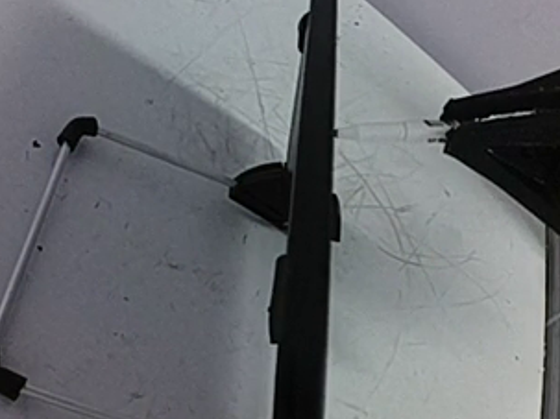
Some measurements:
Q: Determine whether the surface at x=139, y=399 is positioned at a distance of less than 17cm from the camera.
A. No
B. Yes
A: A
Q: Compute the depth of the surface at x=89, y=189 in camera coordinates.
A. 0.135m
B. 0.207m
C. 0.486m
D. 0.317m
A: D
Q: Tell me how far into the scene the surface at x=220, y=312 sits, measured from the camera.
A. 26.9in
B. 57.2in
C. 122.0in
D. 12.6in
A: D
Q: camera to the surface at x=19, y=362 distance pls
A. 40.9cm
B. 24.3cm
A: B
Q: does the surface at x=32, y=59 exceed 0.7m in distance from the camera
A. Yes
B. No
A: B
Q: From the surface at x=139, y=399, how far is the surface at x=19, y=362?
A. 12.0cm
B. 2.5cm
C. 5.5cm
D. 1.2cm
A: C
